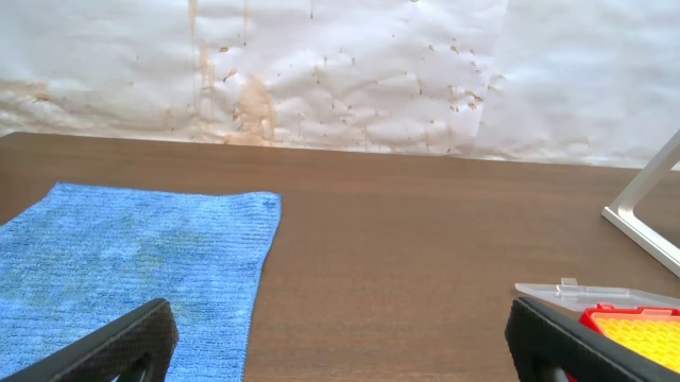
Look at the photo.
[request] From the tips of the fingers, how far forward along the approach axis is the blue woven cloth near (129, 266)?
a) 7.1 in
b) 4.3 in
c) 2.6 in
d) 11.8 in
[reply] a) 7.1 in
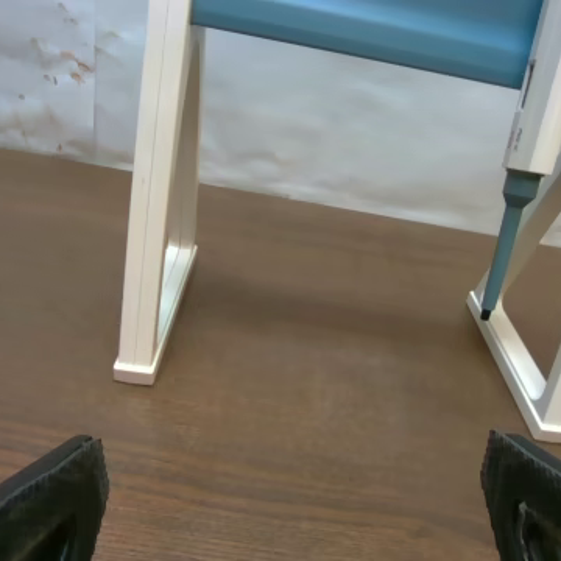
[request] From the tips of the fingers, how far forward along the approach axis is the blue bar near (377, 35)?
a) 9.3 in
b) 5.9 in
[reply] a) 9.3 in
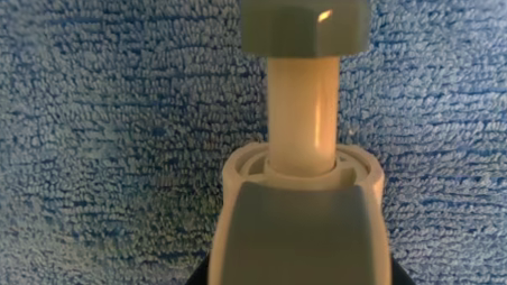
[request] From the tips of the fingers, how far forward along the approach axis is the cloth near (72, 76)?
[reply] 0.4 in
